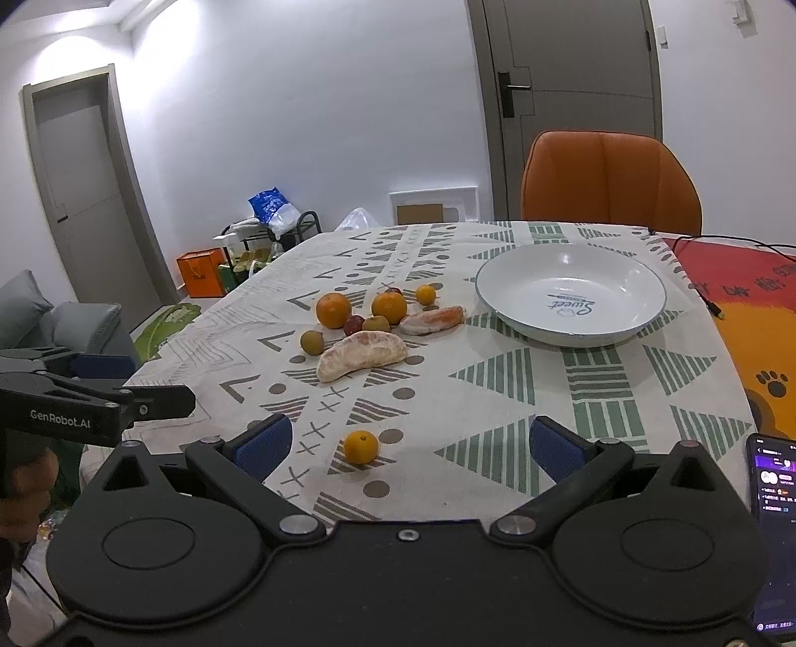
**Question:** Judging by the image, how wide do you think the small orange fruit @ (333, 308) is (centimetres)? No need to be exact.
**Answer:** approx. 4 cm

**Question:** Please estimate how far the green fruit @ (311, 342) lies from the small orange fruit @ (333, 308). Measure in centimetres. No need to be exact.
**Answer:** approx. 5 cm

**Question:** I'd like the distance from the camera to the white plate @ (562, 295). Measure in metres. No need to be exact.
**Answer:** approx. 0.40 m

